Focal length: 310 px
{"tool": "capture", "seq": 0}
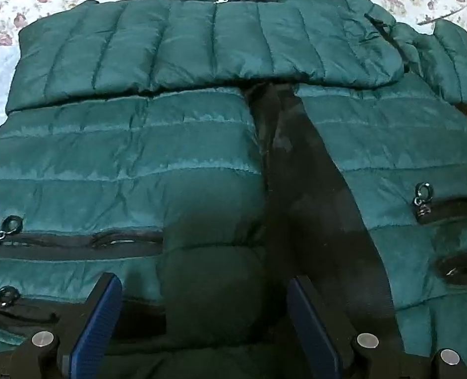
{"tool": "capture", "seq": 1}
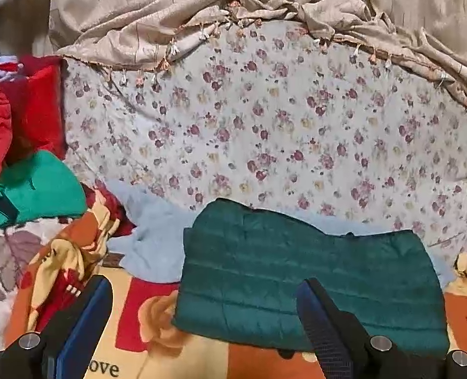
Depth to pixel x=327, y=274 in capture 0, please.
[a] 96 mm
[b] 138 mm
[b] 138 mm
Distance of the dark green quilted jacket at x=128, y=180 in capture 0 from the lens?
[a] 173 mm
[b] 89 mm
[a] 173 mm
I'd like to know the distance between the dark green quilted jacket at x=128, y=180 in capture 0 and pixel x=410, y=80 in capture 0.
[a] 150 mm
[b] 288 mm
[b] 288 mm
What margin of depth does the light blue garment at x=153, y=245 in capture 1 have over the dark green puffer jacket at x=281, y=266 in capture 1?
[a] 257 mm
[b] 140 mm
[b] 140 mm
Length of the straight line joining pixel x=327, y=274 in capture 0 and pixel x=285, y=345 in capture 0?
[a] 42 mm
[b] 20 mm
[a] 42 mm
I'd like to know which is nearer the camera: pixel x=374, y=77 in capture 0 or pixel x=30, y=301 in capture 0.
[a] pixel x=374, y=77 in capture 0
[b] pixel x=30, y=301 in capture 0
[b] pixel x=30, y=301 in capture 0
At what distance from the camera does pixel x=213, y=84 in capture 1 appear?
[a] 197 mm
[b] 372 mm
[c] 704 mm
[c] 704 mm
